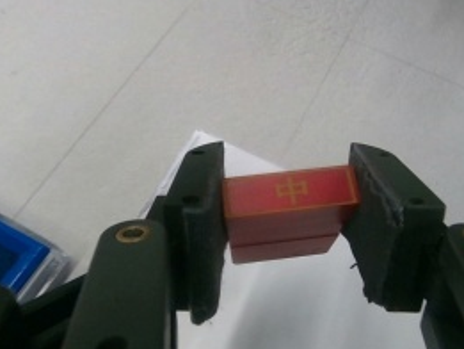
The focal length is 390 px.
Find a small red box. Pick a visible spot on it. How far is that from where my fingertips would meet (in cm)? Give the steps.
Where the fingertips would meet: pixel (276, 195), depth ≈ 10.8 cm
Small red box: pixel (287, 207), depth ≈ 9.9 cm
Forward = object depth - fingertip depth = 9.9 - 10.8 = -0.9 cm
Right of the fingertips ≈ 0.2 cm
Down from the fingertips ≈ 0.3 cm
Straight-line distance = sqrt(forward^2 + right^2 + down^2) = sqrt((-0.9)^2 + 0.2^2 + 0.3^2) = 1.0 cm
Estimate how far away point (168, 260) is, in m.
0.071
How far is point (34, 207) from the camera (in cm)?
17.1
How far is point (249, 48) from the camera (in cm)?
21.6
